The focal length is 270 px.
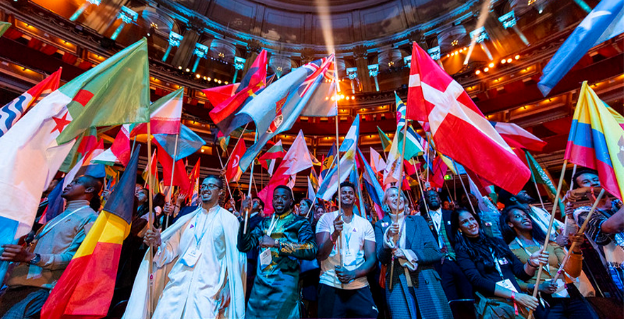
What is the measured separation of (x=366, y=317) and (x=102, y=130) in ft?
13.8

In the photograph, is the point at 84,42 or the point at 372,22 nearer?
the point at 84,42

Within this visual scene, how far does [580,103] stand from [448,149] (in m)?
1.49

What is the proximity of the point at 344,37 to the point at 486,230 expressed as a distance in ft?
77.8

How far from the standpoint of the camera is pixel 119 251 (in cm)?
265

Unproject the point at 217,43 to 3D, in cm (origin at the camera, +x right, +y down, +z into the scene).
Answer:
(-763, -935, 2142)

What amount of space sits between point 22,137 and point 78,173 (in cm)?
370

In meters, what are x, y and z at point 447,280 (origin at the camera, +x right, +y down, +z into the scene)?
(1.79, 1.61, 3.53)

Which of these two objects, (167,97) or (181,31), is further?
(181,31)

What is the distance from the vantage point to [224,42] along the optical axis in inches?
850

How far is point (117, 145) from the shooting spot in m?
5.00

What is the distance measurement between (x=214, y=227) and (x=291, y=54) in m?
22.0

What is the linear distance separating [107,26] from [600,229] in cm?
2387

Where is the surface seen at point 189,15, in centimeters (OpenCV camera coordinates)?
(-956, -1128, 2077)

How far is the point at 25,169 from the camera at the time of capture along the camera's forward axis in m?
2.23

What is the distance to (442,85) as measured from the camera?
3.19m

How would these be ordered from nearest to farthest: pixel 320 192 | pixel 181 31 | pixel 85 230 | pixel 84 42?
pixel 85 230 → pixel 320 192 → pixel 84 42 → pixel 181 31

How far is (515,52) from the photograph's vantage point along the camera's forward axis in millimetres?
16172

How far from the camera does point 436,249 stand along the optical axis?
319cm

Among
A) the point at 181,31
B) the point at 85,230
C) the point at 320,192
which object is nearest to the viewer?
the point at 85,230

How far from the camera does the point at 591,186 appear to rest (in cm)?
333

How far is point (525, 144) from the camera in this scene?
20.1 ft

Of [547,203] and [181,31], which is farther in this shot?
[181,31]
